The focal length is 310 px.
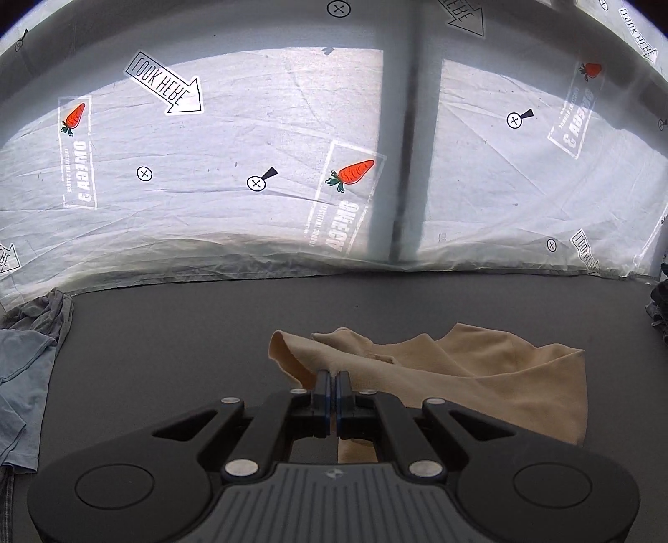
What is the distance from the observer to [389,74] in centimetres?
32.3

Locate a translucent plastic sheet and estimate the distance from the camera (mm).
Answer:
(250, 166), 412 mm

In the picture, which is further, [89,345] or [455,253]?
[455,253]

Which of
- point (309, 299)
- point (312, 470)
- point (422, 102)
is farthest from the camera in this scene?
point (309, 299)

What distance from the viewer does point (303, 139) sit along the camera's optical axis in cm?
38.7

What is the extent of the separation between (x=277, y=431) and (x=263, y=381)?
0.924 feet

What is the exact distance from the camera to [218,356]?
0.373m

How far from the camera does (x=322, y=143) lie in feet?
1.289

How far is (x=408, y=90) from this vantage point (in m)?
0.337

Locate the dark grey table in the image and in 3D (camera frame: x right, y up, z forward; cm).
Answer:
(188, 334), at (-20.1, -4.2, 39.9)

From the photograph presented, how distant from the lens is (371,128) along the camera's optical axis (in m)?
0.378

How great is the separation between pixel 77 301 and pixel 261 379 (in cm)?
42.9

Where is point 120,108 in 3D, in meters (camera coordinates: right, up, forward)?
(-0.318, 0.291, 0.313)

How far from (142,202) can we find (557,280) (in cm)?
80.2

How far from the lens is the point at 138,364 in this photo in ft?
1.156

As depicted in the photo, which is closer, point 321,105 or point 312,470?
point 312,470

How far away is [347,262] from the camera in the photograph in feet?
1.661

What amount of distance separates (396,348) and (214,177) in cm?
35.7

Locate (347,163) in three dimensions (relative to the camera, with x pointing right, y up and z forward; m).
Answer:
(0.021, 0.200, 0.415)
